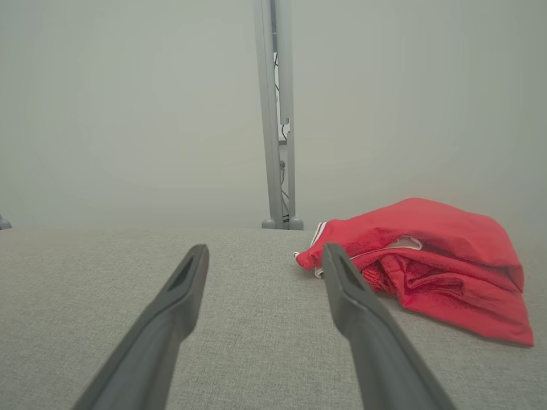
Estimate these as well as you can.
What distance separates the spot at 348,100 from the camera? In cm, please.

63.3

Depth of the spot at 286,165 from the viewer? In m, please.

0.732

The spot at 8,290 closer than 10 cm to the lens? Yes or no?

no

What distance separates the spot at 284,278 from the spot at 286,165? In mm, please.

451

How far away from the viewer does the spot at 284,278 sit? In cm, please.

32.1

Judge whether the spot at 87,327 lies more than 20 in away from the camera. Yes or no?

no

